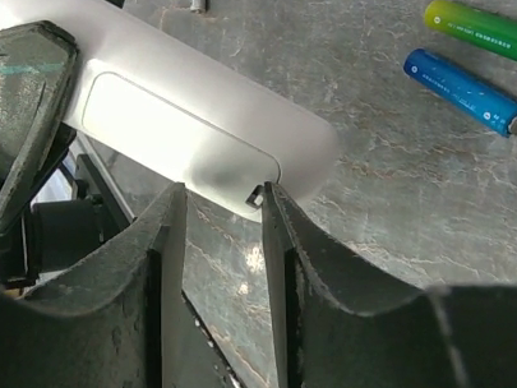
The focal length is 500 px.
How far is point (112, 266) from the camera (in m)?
0.09
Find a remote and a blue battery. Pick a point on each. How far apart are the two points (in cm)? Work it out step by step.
Remote: at (129, 74), depth ≈ 13.8 cm
Blue battery: at (464, 91), depth ≈ 15.5 cm
Gap in the image plane ≈ 10.1 cm
Depth gap = 15.5 - 13.8 = 1.7 cm
Distance = sqrt(gap in the image plane^2 + depth gap^2) = sqrt(10.1^2 + 1.7^2) = 10.2 cm
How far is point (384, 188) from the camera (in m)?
0.19
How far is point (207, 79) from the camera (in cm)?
14.1
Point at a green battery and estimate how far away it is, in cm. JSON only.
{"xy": [495, 33], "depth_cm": 14.6}
